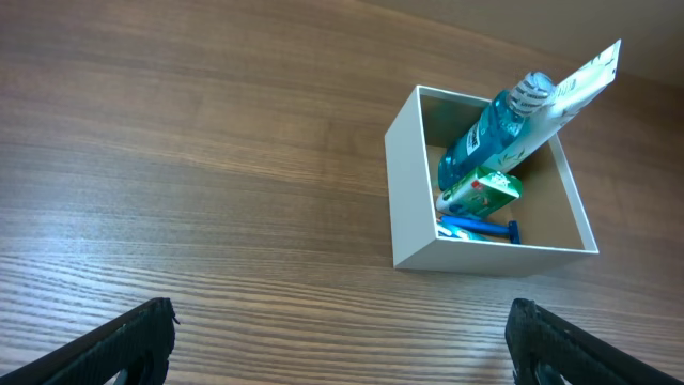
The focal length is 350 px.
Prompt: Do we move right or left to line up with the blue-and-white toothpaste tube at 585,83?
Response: Right.

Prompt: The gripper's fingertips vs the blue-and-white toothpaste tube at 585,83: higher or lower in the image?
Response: Lower.

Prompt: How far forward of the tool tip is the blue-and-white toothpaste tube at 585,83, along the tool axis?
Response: 27.1 cm.

